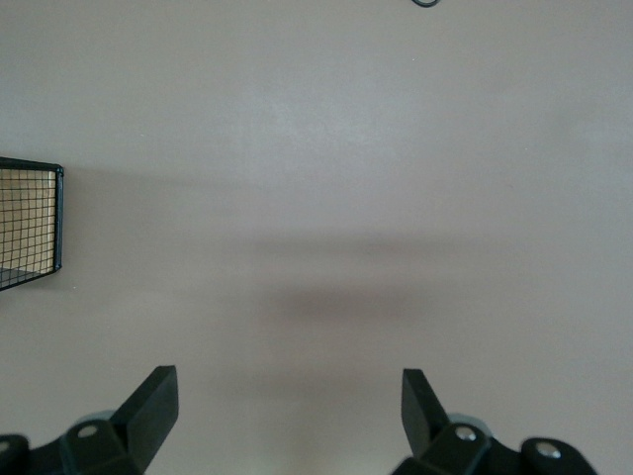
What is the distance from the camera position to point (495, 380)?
0.583m

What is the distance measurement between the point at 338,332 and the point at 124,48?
0.503m

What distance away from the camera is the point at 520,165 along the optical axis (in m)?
0.533

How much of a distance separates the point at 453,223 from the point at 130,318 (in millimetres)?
502

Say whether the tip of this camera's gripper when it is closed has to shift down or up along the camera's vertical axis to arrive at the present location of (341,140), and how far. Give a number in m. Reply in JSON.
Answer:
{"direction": "up", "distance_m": 0.197}

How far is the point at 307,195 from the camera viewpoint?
546mm

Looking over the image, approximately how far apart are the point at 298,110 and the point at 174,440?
0.548 m

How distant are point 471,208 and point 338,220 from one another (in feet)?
0.622

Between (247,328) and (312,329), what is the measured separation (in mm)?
97

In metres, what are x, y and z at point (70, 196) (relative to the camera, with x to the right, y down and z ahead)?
(-0.362, -0.062, 0.552)

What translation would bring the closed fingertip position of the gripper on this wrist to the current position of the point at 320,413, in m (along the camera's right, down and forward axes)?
(0.014, 0.213, 0.434)

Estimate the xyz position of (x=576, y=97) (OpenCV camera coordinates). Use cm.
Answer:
(35.1, -19.3, 51.7)

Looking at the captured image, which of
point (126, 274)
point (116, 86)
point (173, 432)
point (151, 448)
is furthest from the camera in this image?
point (173, 432)

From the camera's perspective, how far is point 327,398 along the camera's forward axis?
593 mm

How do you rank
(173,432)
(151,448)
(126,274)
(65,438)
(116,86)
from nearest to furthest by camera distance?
(65,438) < (151,448) < (116,86) < (126,274) < (173,432)

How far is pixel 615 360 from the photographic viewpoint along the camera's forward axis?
57.4 centimetres

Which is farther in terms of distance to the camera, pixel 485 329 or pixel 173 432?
pixel 173 432

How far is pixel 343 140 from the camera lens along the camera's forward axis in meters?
0.533

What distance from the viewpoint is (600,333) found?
1.865 ft

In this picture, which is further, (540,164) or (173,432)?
(173,432)

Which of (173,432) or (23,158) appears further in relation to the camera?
(173,432)

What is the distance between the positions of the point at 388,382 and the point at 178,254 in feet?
1.218

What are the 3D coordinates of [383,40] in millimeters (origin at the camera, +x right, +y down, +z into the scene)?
(86, -268, 512)

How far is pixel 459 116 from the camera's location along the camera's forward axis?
52.5 cm

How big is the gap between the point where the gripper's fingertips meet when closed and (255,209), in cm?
40.8

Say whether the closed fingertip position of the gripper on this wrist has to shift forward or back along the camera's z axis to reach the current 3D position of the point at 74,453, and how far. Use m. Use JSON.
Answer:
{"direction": "back", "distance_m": 0.066}

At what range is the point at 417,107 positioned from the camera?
52.4 centimetres
